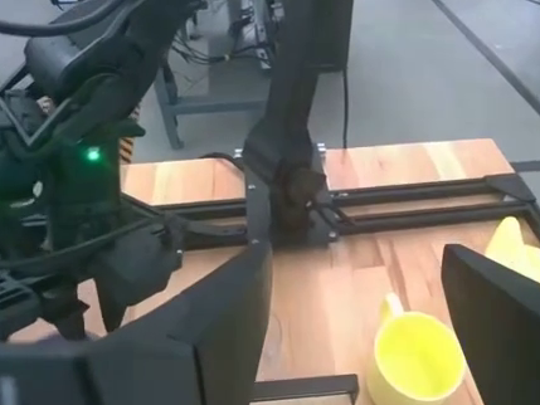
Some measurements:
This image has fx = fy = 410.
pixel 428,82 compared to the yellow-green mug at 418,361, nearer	The yellow-green mug at 418,361
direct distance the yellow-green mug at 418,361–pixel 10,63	3.1 metres
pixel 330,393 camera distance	0.3 metres
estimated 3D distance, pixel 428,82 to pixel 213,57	1.3 metres
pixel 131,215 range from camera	0.4 metres
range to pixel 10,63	2.8 metres
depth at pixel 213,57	2.4 metres
